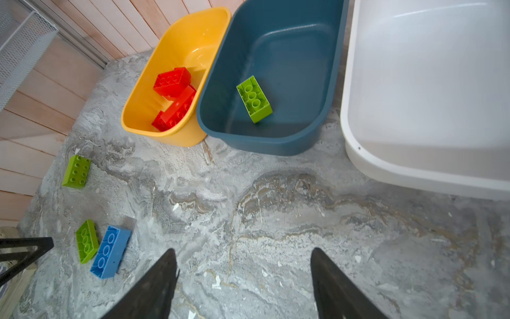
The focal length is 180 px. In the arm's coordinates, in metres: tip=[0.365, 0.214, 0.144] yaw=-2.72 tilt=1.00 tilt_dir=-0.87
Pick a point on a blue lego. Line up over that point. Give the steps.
Blue lego: at (114, 243)
Going straight down, the gripper lands at: (290, 257)
Error right in the picture ≈ -0.260 m
Error up in the picture ≈ 0.016 m
Picture right, in the arm's axes = (cos(yaw), sin(yaw)) = (cos(-2.72), sin(-2.72)) = (-0.912, -0.409)
Picture up, in the arm's axes = (-sin(yaw), cos(yaw)) = (0.409, -0.912)
Move = error right * picture right + error up * picture up = -0.260 * (-0.912, -0.409) + 0.016 * (0.409, -0.912) = (0.244, 0.092) m
New position = tip + move = (0.365, 0.214) + (0.244, 0.092) = (0.609, 0.306) m
Distance to move = sqrt(0.244^2 + 0.092^2) = 0.261 m
Lined up to begin with (within 0.02 m)? 0.261 >= 0.02, so no
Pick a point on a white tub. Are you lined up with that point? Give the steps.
White tub: at (425, 114)
Going straight down, the gripper lands at: (290, 257)
Error right in the picture ≈ 0.164 m
Error up in the picture ≈ 0.130 m
Picture right, in the arm's axes = (cos(yaw), sin(yaw)) = (cos(-2.72), sin(-2.72)) = (-0.912, -0.409)
Picture up, in the arm's axes = (-sin(yaw), cos(yaw)) = (0.409, -0.912)
Move = error right * picture right + error up * picture up = 0.164 * (-0.912, -0.409) + 0.130 * (0.409, -0.912) = (-0.096, -0.186) m
New position = tip + move = (0.365, 0.214) + (-0.096, -0.186) = (0.269, 0.028) m
Distance to move = sqrt((-0.096)^2 + (-0.186)^2) = 0.209 m
Lined up (within 0.02 m)? 0.209 >= 0.02, so no
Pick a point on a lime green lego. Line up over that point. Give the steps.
Lime green lego: at (255, 102)
Going straight down, the gripper lands at: (290, 257)
Error right in the picture ≈ -0.023 m
Error up in the picture ≈ 0.190 m
Picture right, in the arm's axes = (cos(yaw), sin(yaw)) = (cos(-2.72), sin(-2.72)) = (-0.912, -0.409)
Picture up, in the arm's axes = (-sin(yaw), cos(yaw)) = (0.409, -0.912)
Move = error right * picture right + error up * picture up = -0.023 * (-0.912, -0.409) + 0.190 * (0.409, -0.912) = (0.099, -0.164) m
New position = tip + move = (0.365, 0.214) + (0.099, -0.164) = (0.464, 0.050) m
Distance to move = sqrt(0.099^2 + (-0.164)^2) = 0.192 m
Lined up to begin with (within 0.02 m)? 0.192 >= 0.02, so no
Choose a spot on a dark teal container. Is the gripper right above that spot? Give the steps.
Dark teal container: at (284, 37)
Going straight down, the gripper lands at: (290, 257)
Error right in the picture ≈ 0.030 m (measured in the arm's xy plane; from this camera angle, the point appears left of the landing spot)
Error up in the picture ≈ 0.328 m
Picture right, in the arm's axes = (cos(yaw), sin(yaw)) = (cos(-2.72), sin(-2.72)) = (-0.912, -0.409)
Picture up, in the arm's axes = (-sin(yaw), cos(yaw)) = (0.409, -0.912)
Move = error right * picture right + error up * picture up = 0.030 * (-0.912, -0.409) + 0.328 * (0.409, -0.912) = (0.107, -0.311) m
New position = tip + move = (0.365, 0.214) + (0.107, -0.311) = (0.472, -0.097) m
Distance to move = sqrt(0.107^2 + (-0.311)^2) = 0.329 m
Lined up (within 0.02 m)? 0.329 >= 0.02, so no
